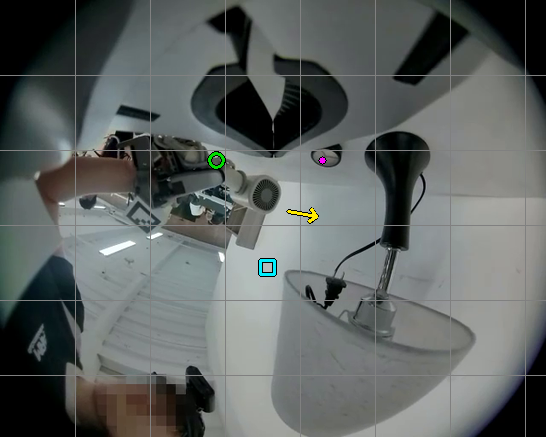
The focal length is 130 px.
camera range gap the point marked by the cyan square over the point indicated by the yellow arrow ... 17.9 centimetres
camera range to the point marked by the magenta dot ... 20.2 centimetres
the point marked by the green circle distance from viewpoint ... 18.3 centimetres
